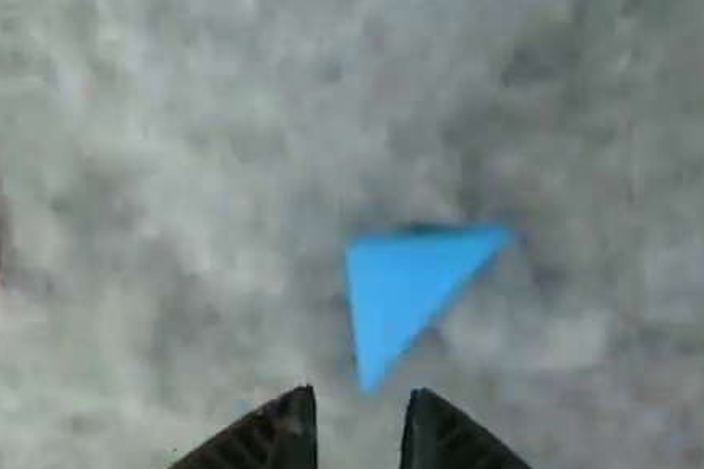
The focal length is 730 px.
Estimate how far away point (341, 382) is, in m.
0.18
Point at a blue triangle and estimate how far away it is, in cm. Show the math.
Location: (411, 288)
Opposite edges: (358, 235), (438, 311)
Apparent span = √((438 - 358)² + (311 - 235)²) = 110 px
Real span ≈ 2.4 cm
Distance from the camera = focal length × real span / apparent span = 730 × 2.4 / 110 = 15.9 cm
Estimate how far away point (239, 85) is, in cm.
15.5
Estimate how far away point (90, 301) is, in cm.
17.3
